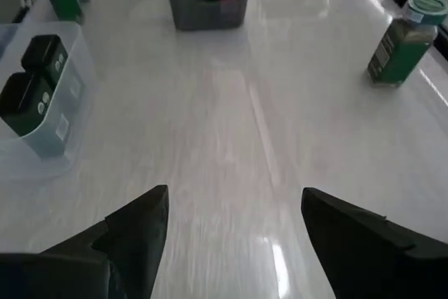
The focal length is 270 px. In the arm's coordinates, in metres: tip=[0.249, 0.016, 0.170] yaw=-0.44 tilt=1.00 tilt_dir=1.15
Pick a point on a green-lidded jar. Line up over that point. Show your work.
Green-lidded jar: at (411, 32)
Spot straight below the gripper: (228, 284)
Offset right in the picture ≈ 0.233 m
Offset up in the picture ≈ 0.263 m
Picture right, in the arm's axes = (cos(yaw), sin(yaw)) = (cos(-0.44), sin(-0.44)) = (0.905, -0.426)
Picture up, in the arm's axes = (-sin(yaw), cos(yaw)) = (0.426, 0.905)
Move = offset right × picture right + offset up × picture up = 0.233 × (0.905, -0.426) + 0.263 × (0.426, 0.905) = (0.323, 0.139) m
Goal = tip + move = (0.249, 0.016) + (0.323, 0.139) = (0.572, 0.155) m
Distance to move = √(0.323² + 0.139²) = 0.352 m
Lined up before the move (within 0.02 m)? 0.352 ≥ 0.02, so no
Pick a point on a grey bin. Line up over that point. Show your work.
Grey bin: at (200, 15)
Spot straight below the gripper: (228, 284)
Offset right in the picture ≈ -0.035 m
Offset up in the picture ≈ 0.411 m
Picture right, in the arm's axes = (cos(yaw), sin(yaw)) = (cos(-0.44), sin(-0.44)) = (0.905, -0.426)
Picture up, in the arm's axes = (-sin(yaw), cos(yaw)) = (0.426, 0.905)
Move = offset right × picture right + offset up × picture up = -0.035 × (0.905, -0.426) + 0.411 × (0.426, 0.905) = (0.143, 0.387) m
Goal = tip + move = (0.249, 0.016) + (0.143, 0.387) = (0.392, 0.403) m
Distance to move = √(0.143² + 0.387²) = 0.413 m
Lined up before the move (within 0.02 m)? 0.413 ≥ 0.02, so no
